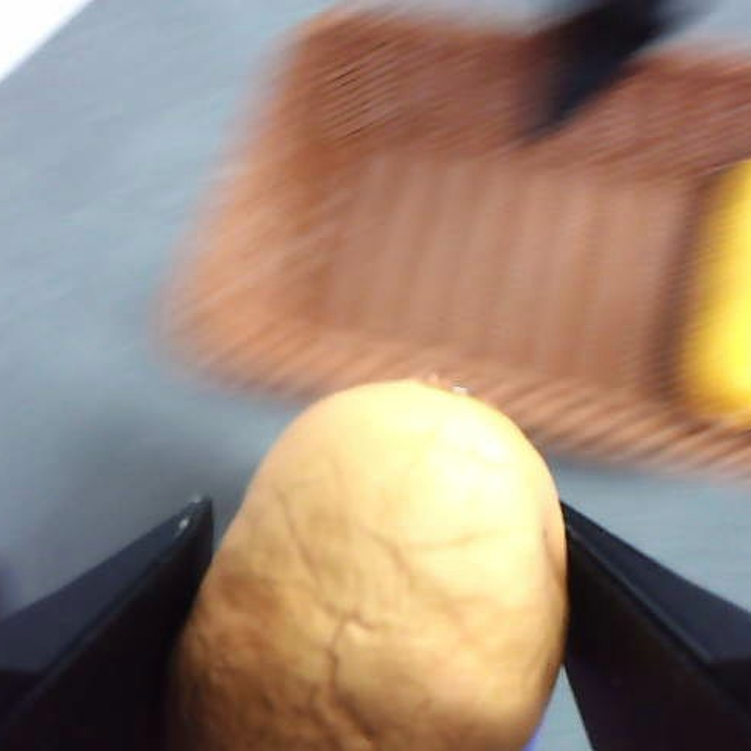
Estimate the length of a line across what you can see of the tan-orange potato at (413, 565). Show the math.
Actual size ~ 5.1 cm
Endpoints: (212, 565), (565, 565)
Size in pixels = 565 - 212 = 353 px
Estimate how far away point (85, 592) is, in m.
0.094
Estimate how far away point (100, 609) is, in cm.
9.0
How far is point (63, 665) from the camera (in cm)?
8.0
